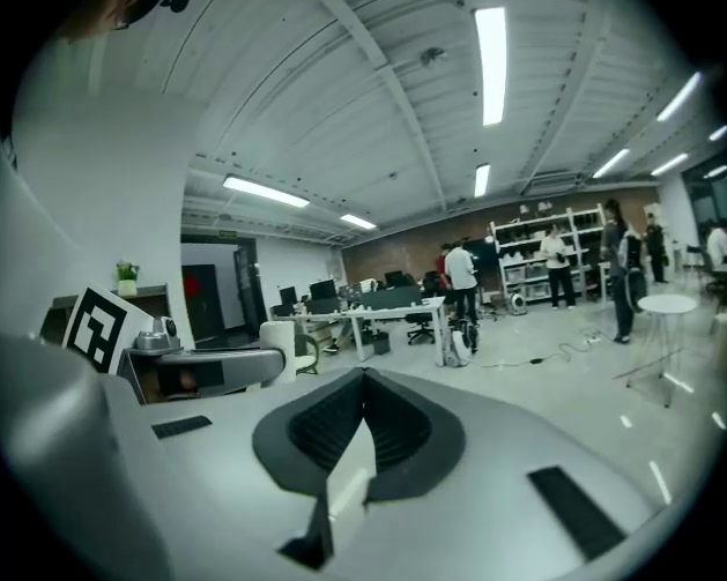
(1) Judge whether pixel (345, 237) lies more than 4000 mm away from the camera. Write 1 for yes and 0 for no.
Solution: 1
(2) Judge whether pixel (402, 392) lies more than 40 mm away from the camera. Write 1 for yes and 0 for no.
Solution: 1
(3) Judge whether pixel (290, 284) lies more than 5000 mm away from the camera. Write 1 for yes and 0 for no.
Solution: 0
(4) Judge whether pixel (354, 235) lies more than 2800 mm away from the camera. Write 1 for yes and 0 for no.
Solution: 1
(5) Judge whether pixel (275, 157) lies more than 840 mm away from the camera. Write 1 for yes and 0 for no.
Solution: 1
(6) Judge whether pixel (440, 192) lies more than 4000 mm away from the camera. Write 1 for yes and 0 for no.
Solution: 0
